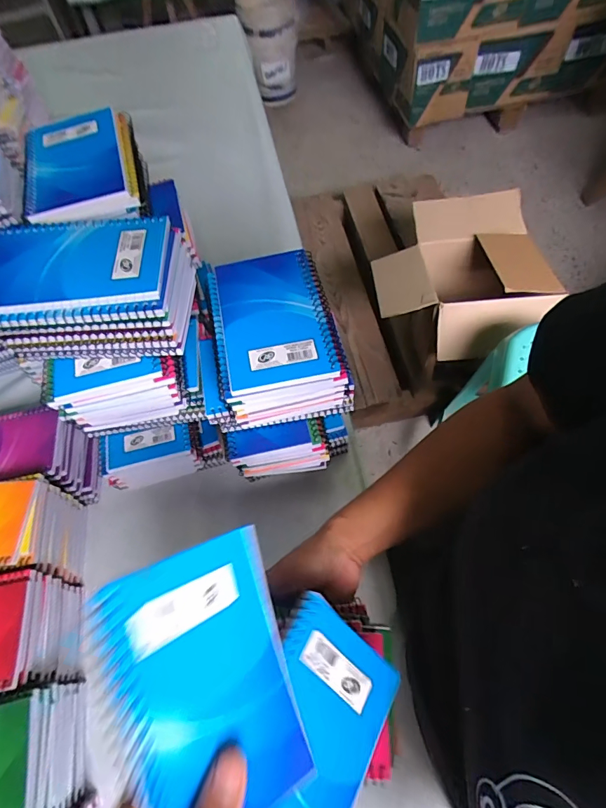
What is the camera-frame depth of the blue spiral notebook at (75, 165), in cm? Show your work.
Edge pixels: (24, 166), (136, 166)
Physical span across the line of sight ≈ 9.7 cm
Span in the image = 136 - 24 = 112 px
Focal length ≈ 420 px
Depth = focal length · physical span / span in the image = 420 · 9.7 / 112 = 36.4 cm
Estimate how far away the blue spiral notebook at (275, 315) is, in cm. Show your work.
Edge pixels: (261, 257), (289, 385)
Physical span across the line of sight ≈ 10.4 cm
Span in the image = √((289 - 261)² + (385 - 257)²) = 131 px
Depth = focal length · physical span / span in the image = 420 · 10.4 / 131 = 33.3 cm
